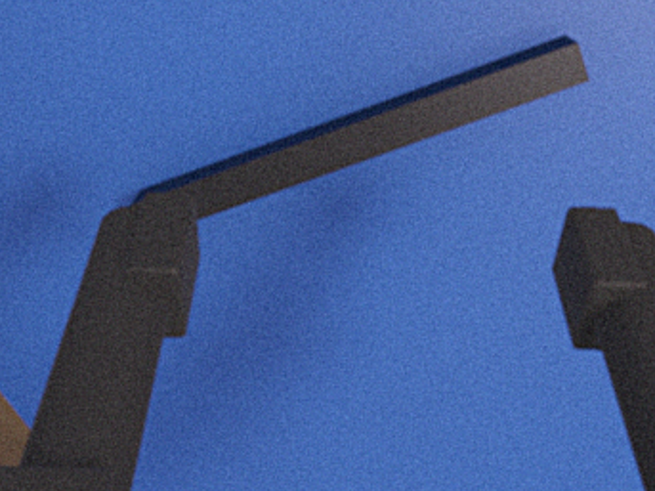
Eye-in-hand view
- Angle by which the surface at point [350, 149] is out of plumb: 90°
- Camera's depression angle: 67°
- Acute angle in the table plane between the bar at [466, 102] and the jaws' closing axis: 23°
